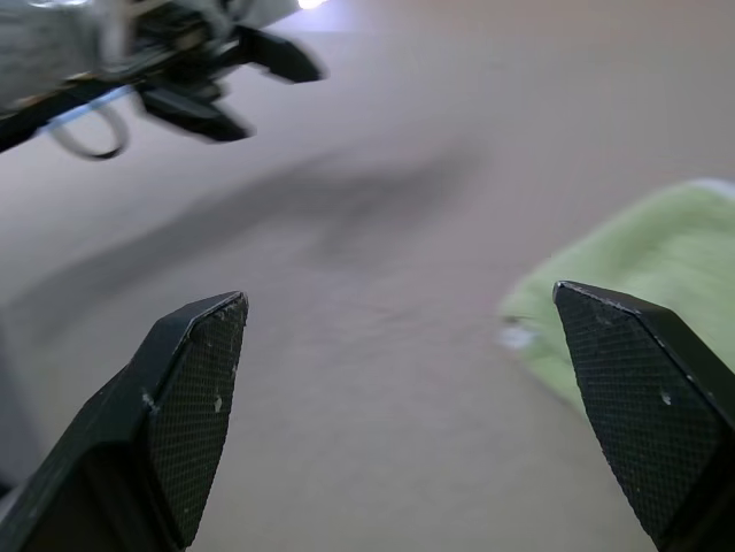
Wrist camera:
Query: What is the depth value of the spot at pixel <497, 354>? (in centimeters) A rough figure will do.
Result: 20 centimeters
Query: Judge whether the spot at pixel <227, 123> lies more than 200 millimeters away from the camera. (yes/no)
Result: Yes
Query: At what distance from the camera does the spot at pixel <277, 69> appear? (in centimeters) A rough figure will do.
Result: 30 centimeters
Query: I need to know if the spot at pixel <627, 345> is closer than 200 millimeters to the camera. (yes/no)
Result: Yes
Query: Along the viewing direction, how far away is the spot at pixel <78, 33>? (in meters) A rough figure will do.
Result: 0.27 meters
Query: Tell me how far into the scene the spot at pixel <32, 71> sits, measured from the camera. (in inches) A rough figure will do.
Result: 11 inches
